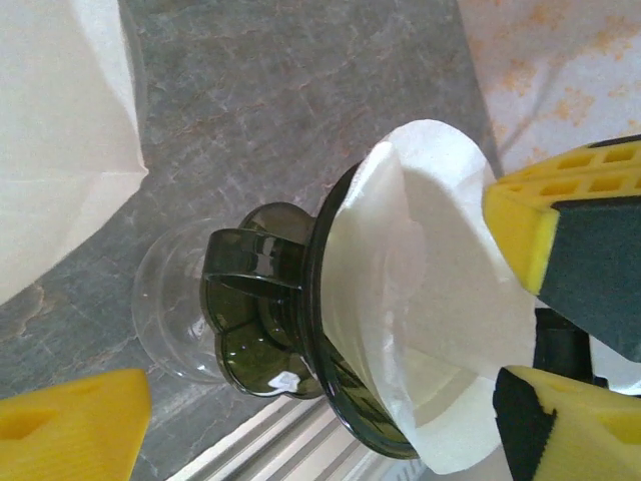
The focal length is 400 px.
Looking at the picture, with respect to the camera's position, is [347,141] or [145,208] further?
[347,141]

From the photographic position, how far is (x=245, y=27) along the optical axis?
31.9 cm

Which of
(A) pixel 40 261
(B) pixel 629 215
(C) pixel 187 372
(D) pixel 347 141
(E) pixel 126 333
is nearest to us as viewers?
(A) pixel 40 261

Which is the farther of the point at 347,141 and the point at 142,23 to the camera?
the point at 347,141

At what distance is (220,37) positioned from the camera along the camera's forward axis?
30.2 centimetres

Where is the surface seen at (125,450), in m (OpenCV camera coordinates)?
(-0.041, 0.045, 0.084)

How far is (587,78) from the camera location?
0.550 m

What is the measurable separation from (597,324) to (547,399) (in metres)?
0.064

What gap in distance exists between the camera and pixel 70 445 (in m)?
0.067

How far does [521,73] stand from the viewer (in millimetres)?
605

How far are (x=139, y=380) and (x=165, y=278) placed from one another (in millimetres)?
172

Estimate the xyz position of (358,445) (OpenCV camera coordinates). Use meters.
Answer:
(0.038, 0.181, 0.348)

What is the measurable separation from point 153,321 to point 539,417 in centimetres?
22.3

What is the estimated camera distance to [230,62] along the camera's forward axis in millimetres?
305

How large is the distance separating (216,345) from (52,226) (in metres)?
0.109

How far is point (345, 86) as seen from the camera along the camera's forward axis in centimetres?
39.2

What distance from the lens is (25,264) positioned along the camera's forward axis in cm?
6.6
